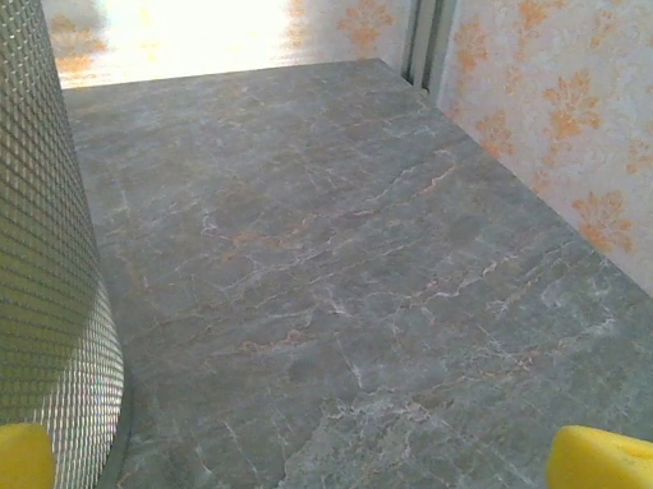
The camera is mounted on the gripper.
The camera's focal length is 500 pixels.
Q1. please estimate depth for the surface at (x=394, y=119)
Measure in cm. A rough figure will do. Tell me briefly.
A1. Close to 43cm.

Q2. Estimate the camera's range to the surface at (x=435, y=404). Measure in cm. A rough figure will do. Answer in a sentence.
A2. The surface at (x=435, y=404) sits about 22cm away.

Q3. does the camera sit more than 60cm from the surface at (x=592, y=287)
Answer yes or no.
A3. no

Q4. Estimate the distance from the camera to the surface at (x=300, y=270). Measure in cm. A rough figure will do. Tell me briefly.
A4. Estimated at 28cm.

